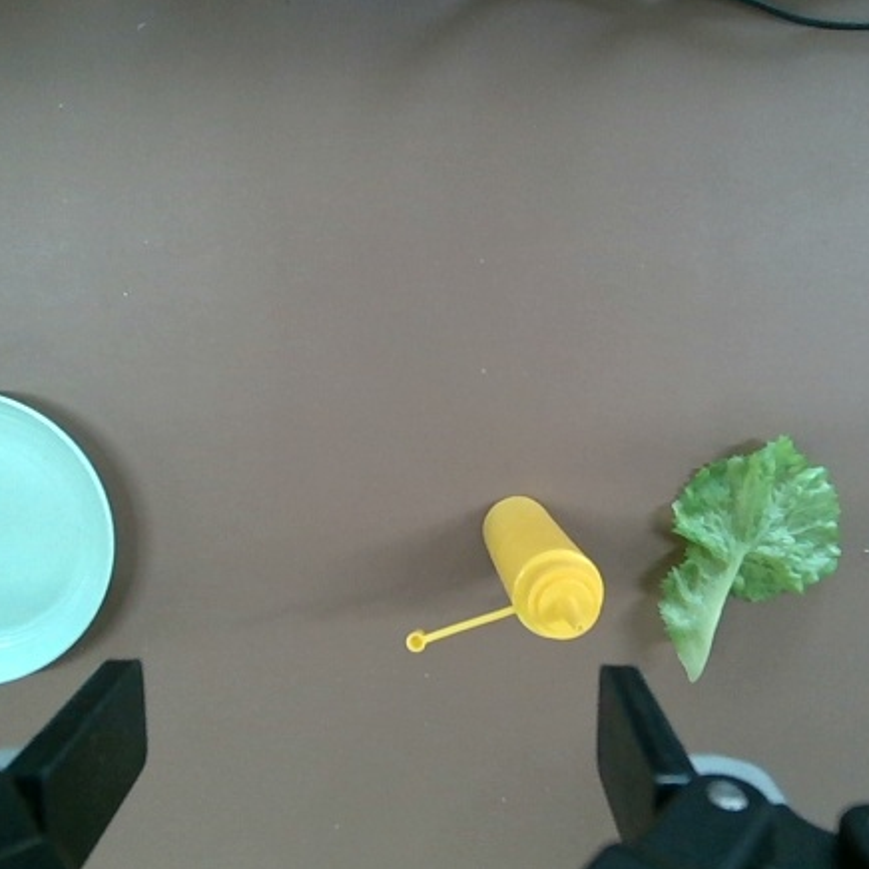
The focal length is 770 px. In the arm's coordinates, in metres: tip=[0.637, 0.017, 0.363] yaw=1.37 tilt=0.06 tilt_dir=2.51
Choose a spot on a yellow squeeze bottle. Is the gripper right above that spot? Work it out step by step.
Yellow squeeze bottle: pixel (555, 586)
Spot straight below the gripper: (395, 457)
Offset right in the picture ≈ 0.082 m
Offset up in the picture ≈ -0.049 m
Picture right, in the arm's axes = (cos(yaw), sin(yaw)) = (cos(1.37), sin(1.37)) = (0.199, 0.980)
Picture up, in the arm's axes = (-sin(yaw), cos(yaw)) = (-0.980, 0.199)
Move = offset right · picture right + offset up · picture up = 0.082 · (0.199, 0.980) + (-0.049) · (-0.980, 0.199) = (0.064, 0.071) m
New position = tip + move = (0.637, 0.017) + (0.064, 0.071) = (0.701, 0.088) m
Distance to move = √(0.064² + 0.071²) = 0.096 m
Lined up (within 0.02 m)? 0.096 ≥ 0.02, so no
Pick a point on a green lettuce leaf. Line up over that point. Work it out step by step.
Green lettuce leaf: pixel (754, 517)
Spot straight below the gripper: (395, 457)
Offset right in the picture ≈ 0.246 m
Offset up in the picture ≈ -0.043 m
Picture right, in the arm's axes = (cos(yaw), sin(yaw)) = (cos(1.37), sin(1.37)) = (0.199, 0.980)
Picture up, in the arm's axes = (-sin(yaw), cos(yaw)) = (-0.980, 0.199)
Move = offset right · picture right + offset up · picture up = 0.246 · (0.199, 0.980) + (-0.043) · (-0.980, 0.199) = (0.091, 0.233) m
New position = tip + move = (0.637, 0.017) + (0.091, 0.233) = (0.728, 0.250) m
Distance to move = √(0.091² + 0.233²) = 0.250 m
Lined up to begin with (within 0.02 m)? 0.250 ≥ 0.02, so no
